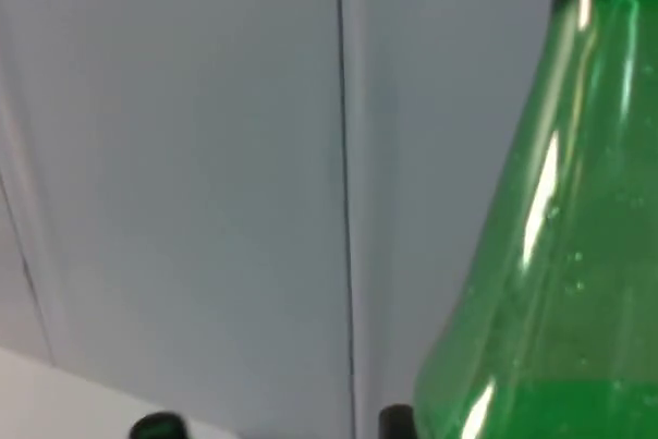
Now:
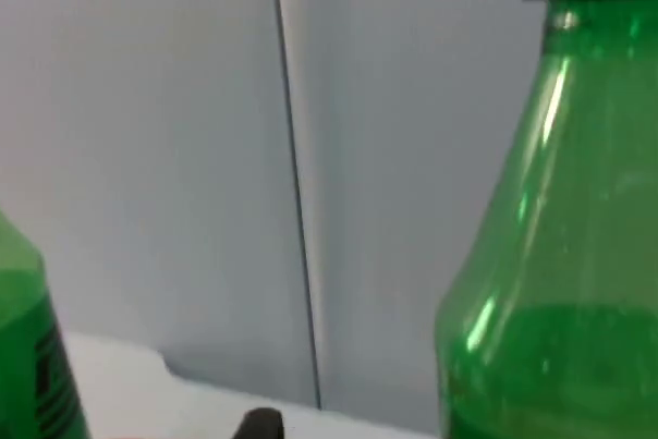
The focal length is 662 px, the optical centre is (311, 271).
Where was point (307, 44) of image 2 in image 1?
[377, 297]
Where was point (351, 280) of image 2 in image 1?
hidden
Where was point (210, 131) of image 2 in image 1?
[304, 324]
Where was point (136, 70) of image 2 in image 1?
[253, 278]
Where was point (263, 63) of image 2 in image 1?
[345, 298]
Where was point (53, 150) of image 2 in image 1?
[185, 306]
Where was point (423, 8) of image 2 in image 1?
[454, 300]
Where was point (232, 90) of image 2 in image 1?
[322, 307]
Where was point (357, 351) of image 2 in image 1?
out of view
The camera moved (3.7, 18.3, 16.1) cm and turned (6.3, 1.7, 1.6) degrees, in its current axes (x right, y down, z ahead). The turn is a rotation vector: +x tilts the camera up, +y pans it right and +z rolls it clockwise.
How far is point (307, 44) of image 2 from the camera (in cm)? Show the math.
In image 1: (377, 297)
Lens distortion: small
Corrected for the turn = (377, 297) rotated by (-6.3, -1.7, -1.6) degrees = (360, 369)
Shift in y = 369 − 44 = 325 px
Pixels from centre = 369 − 271 = 98 px
Depth = (focal length × move down − pixels from centre × move ahead) / shift = (662 × 18.3 − 98 × 16.1) / 325 = (12114.6 − 1577.8) / 325 = 10536.8 / 325 = 32.4 cm
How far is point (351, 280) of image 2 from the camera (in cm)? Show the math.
In image 1: hidden, so can't triangulate
Estimated depth ≈ 37.3 cm
